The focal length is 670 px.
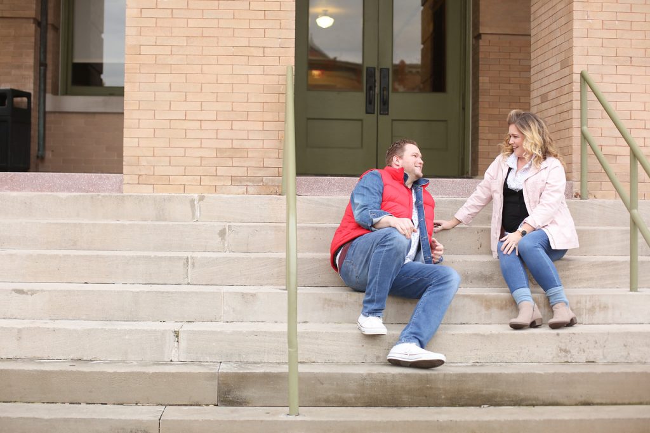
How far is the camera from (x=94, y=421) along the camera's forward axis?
3.21m

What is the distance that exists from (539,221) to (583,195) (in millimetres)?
1477

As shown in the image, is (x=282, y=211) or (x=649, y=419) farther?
(x=282, y=211)

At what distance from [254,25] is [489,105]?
3.46 metres

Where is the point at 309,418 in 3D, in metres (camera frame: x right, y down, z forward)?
(-0.08, 0.98, 3.25)

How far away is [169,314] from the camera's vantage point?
3963 millimetres

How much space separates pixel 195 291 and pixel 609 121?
3.71m

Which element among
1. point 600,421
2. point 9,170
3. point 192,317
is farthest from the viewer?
point 9,170

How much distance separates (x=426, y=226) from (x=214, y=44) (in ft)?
7.73

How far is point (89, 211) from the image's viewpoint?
4.80 m

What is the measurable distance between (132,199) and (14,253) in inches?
34.0

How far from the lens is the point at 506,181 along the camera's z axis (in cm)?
436

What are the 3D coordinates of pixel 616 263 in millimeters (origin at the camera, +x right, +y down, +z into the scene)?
(1938, 310, 4438)

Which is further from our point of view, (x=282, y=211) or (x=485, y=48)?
(x=485, y=48)

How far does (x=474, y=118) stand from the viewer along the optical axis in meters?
7.79

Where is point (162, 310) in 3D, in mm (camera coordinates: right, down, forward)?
(-967, 560, 3965)

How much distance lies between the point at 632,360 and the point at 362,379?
5.25 feet

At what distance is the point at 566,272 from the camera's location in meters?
4.37

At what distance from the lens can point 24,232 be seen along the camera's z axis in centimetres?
454

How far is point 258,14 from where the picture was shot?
5258 mm

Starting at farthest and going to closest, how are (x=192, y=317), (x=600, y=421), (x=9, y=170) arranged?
(x=9, y=170) > (x=192, y=317) > (x=600, y=421)

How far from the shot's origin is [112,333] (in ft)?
12.1
